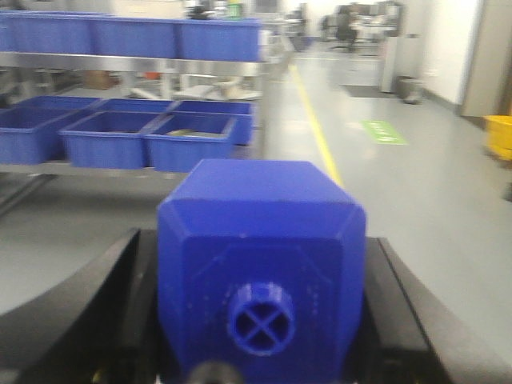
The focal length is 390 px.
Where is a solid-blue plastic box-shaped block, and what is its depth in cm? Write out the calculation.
Position in the image: (262, 238)
Opposite edges: (159, 268), (363, 275)
Span in the image = sqrt((363 - 159)^2 + (275 - 268)^2) = 204 px
Physical span ≈ 4.2 cm
Distance from the camera = focal length * physical span / span in the image = 390 * 4.2 / 204 = 8.0 cm
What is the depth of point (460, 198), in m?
2.325
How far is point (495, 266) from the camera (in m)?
1.747
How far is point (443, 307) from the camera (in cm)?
8.2
